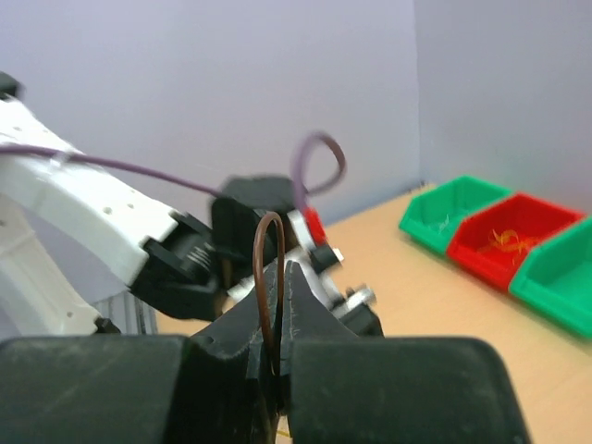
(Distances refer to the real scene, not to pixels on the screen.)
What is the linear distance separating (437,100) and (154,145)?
1.991 feet

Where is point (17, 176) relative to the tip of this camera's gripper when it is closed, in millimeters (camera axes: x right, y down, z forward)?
(-216, -57, 136)

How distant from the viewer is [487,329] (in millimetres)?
505

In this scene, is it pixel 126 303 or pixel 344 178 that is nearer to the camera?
pixel 126 303

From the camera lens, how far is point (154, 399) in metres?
0.031

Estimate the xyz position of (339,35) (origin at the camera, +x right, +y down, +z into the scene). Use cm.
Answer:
(8.4, -37.8, 72.7)

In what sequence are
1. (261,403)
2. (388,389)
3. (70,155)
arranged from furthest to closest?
(70,155), (261,403), (388,389)

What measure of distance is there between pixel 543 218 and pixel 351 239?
0.342 metres

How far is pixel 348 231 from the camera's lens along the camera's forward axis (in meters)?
0.793

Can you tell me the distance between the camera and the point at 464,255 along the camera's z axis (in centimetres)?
59.3

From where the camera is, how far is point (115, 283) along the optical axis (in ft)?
2.419

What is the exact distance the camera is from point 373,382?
31mm

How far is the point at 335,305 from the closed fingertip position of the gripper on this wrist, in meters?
0.088

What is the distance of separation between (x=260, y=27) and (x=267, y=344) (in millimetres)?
701

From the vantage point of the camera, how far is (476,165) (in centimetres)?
78.4

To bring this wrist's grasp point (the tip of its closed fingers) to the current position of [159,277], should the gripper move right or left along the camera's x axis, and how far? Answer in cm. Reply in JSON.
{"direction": "left", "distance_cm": 10.7}

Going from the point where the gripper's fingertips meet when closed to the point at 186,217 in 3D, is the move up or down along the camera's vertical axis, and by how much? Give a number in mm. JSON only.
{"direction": "up", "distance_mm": 25}

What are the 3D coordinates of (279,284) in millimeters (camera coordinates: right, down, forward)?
(-6, 19, 115)

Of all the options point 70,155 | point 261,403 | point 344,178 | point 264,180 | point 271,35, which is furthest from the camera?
point 344,178

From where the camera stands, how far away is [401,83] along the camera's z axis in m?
0.831

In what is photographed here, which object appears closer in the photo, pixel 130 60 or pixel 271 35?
pixel 130 60

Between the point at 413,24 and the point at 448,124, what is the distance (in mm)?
228

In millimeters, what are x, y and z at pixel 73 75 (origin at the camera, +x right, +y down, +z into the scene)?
(-354, -235, 570)

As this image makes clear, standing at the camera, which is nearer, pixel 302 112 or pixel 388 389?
pixel 388 389

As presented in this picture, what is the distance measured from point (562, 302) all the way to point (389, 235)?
1.089 ft

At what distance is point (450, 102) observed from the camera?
2.564ft

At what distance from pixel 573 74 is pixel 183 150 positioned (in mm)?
655
